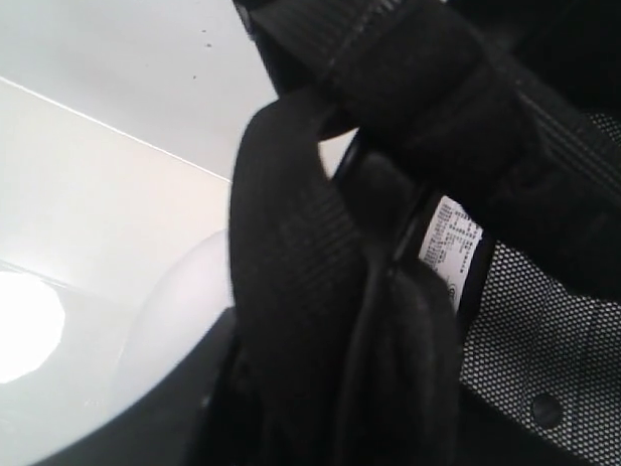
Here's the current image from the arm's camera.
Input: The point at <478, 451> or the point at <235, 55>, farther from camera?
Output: The point at <235, 55>
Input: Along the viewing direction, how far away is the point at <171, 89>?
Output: About 0.690 m
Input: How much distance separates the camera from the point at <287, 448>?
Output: About 0.065 m
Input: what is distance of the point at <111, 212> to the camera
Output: About 0.702 m
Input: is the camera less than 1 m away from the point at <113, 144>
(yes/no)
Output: Yes
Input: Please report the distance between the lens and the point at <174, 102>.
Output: About 0.711 m
